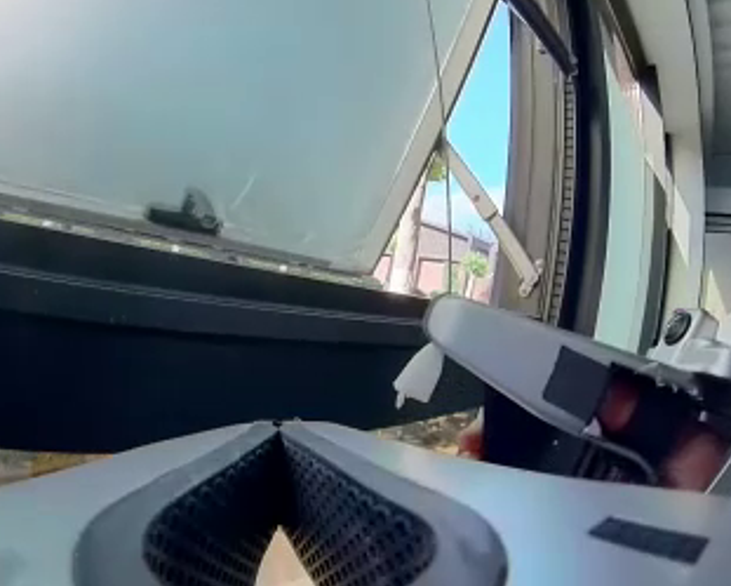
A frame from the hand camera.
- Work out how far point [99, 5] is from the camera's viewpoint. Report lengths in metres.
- 0.256m, roughly.
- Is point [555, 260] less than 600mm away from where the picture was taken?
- yes
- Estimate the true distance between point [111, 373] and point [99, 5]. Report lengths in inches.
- Roughly 17.2in in a straight line.
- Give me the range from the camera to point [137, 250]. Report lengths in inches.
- Point [137, 250] sits about 5.2in away.
